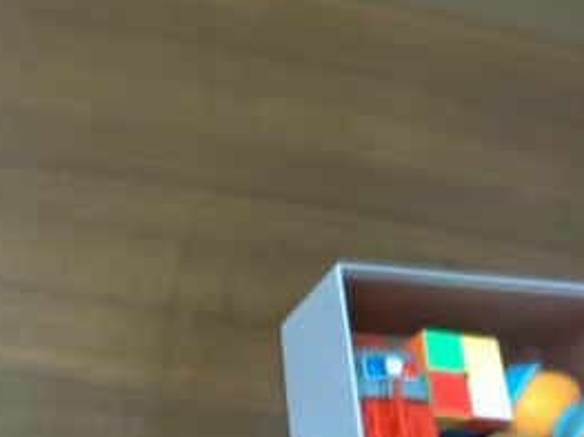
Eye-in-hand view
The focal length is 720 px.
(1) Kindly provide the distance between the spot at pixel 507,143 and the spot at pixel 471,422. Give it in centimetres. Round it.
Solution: About 27 centimetres, straight-line.
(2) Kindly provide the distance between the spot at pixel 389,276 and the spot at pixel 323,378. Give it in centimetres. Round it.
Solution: About 7 centimetres, straight-line.
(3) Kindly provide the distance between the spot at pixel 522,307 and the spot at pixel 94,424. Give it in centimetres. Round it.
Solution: About 26 centimetres, straight-line.
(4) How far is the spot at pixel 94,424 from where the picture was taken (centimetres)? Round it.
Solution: Looks like 40 centimetres.
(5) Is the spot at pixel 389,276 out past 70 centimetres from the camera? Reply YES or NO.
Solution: NO
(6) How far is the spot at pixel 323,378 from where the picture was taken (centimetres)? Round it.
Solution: Somewhere near 40 centimetres.
